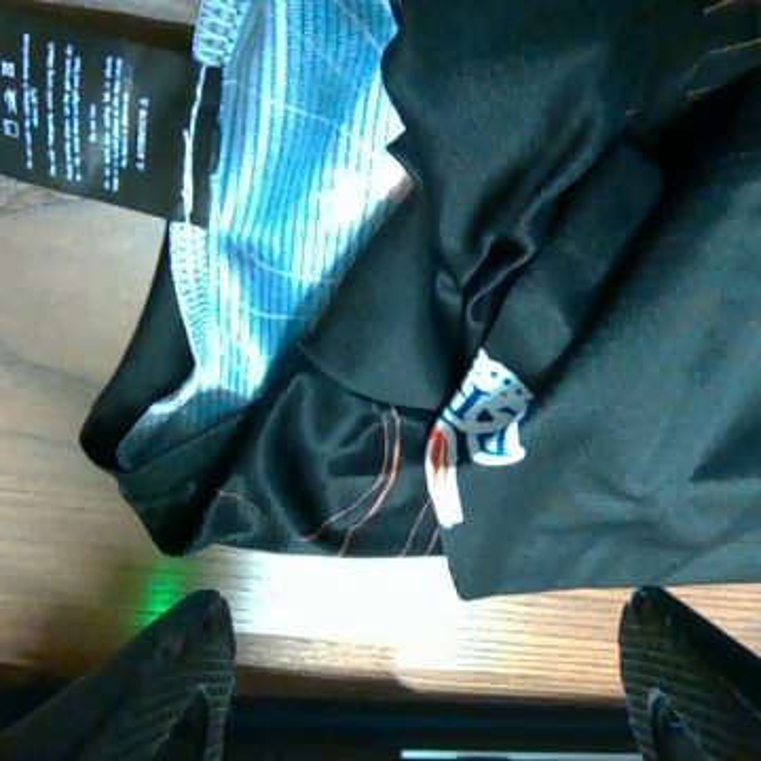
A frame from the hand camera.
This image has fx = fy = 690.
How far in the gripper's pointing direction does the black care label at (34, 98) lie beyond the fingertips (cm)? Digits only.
6.2

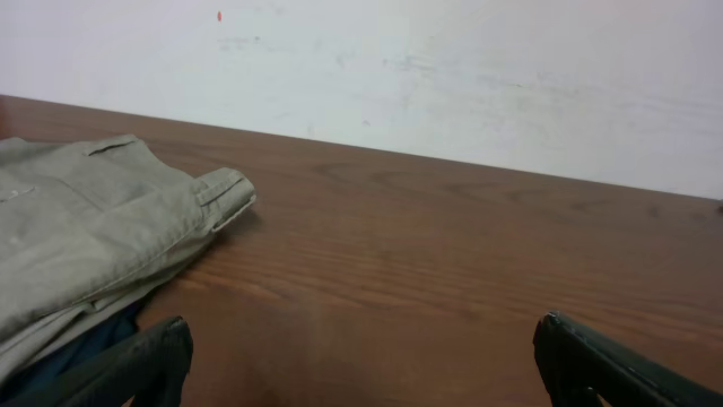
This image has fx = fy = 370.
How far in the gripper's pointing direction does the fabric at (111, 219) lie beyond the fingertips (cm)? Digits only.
15.8

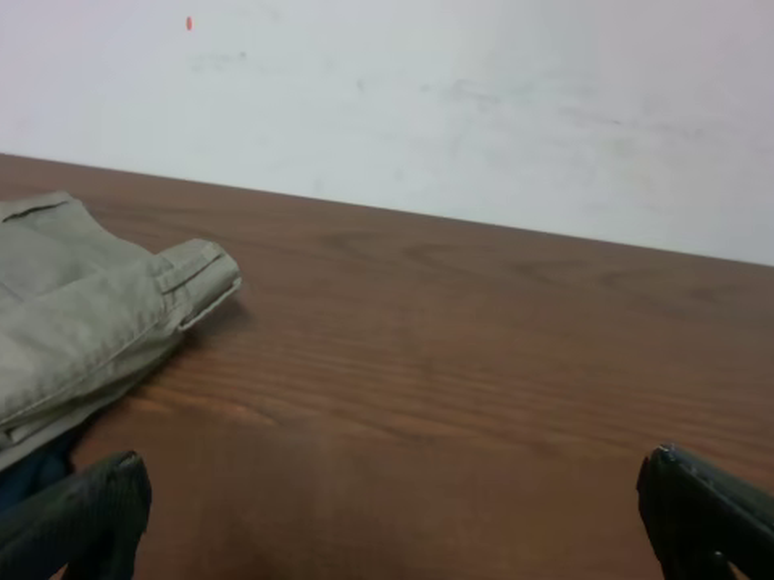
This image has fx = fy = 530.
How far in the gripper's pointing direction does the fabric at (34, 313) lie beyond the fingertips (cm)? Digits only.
15.8

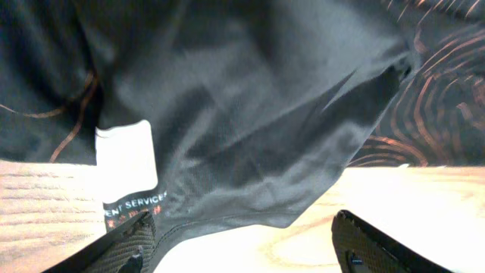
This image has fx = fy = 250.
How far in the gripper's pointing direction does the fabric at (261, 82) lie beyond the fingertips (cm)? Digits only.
7.3

